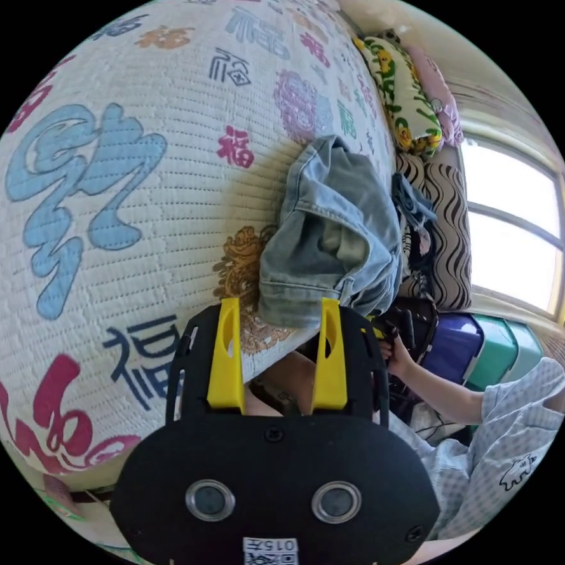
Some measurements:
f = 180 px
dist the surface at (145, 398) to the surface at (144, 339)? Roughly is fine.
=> 0.05 meters.
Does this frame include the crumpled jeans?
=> Yep.
